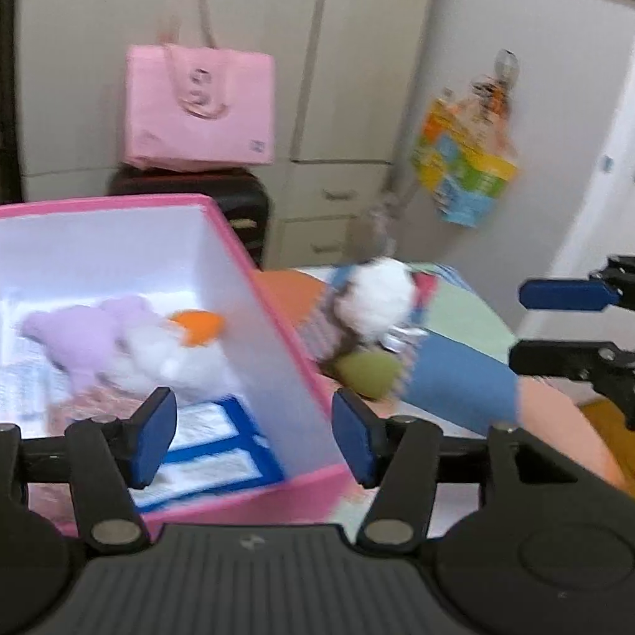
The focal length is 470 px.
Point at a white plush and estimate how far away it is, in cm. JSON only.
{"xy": [376, 299], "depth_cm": 42.8}
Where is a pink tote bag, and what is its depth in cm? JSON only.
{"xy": [200, 108], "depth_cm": 92.9}
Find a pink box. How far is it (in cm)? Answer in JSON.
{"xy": [169, 248], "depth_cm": 43.4}
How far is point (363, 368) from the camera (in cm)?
38.8
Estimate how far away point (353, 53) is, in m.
1.087
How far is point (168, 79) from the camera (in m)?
0.896
